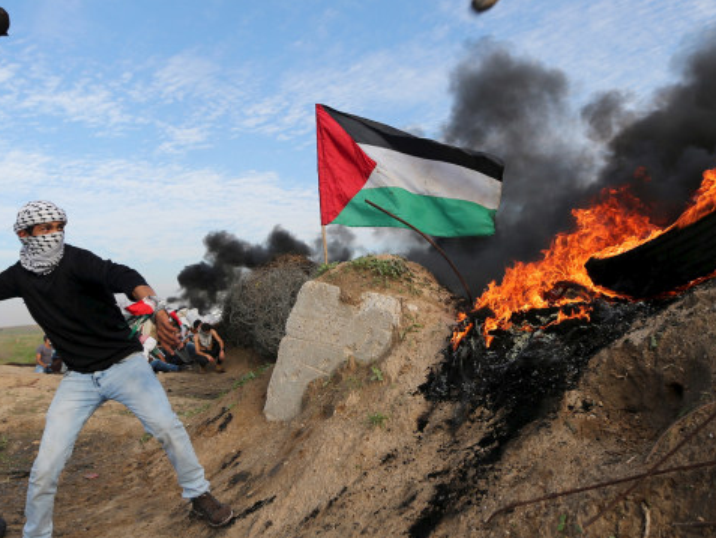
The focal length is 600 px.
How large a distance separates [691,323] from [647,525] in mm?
1504

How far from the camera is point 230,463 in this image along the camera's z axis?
681cm

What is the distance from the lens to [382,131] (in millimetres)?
8100

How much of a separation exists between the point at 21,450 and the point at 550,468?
28.4ft

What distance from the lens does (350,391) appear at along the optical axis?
6.08 meters

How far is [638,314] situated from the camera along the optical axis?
4668mm

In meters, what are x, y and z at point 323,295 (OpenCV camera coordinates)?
(-0.40, 0.30, 6.94)

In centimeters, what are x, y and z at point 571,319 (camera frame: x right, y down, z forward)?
(177, 42, 506)

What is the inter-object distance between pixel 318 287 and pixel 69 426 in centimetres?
318

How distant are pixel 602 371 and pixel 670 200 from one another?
448cm

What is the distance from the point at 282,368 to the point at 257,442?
2.87 feet

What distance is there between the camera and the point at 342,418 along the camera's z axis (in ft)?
19.0

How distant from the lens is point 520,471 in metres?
3.86

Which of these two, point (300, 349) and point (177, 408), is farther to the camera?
point (177, 408)

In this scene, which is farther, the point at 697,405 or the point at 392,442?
the point at 392,442

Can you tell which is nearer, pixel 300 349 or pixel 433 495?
pixel 433 495

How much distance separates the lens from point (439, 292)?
751 cm

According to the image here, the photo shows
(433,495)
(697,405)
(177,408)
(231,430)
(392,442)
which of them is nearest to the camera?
(697,405)

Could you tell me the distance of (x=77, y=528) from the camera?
557 centimetres

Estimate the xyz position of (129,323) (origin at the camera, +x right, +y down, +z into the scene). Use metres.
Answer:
(-1.91, 0.46, 5.00)

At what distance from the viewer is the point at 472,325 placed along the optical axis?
5.77 m

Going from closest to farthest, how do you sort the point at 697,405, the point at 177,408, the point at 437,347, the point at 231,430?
the point at 697,405, the point at 437,347, the point at 231,430, the point at 177,408

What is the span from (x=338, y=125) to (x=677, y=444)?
5925 mm
